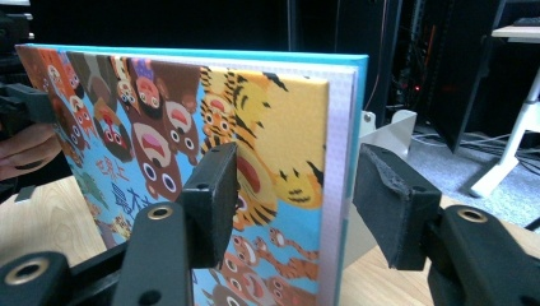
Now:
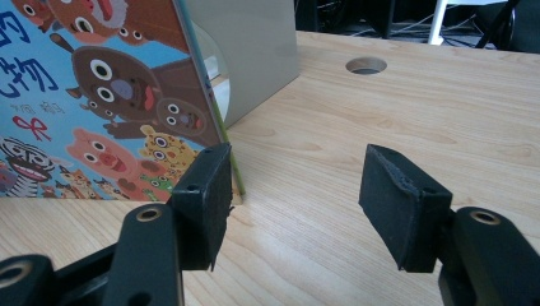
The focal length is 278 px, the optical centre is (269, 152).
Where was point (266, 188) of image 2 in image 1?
out of view
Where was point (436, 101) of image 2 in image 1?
out of view
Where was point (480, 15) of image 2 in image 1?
out of view
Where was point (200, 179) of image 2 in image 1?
on the gripper
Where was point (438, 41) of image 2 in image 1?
[512, 162]
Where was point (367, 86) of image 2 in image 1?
hidden
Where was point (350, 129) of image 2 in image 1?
out of view
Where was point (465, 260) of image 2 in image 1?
on the gripper
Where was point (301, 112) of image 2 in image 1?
[391, 290]
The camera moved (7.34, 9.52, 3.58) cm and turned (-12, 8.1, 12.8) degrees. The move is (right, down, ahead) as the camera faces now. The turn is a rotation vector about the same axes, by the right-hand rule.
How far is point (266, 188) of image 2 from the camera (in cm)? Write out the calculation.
Match in image 1: out of view, so can't triangulate
Depth ≈ 22.3 cm
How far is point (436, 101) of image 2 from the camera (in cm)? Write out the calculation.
Match in image 1: out of view, so can't triangulate
Depth ≈ 27.2 cm
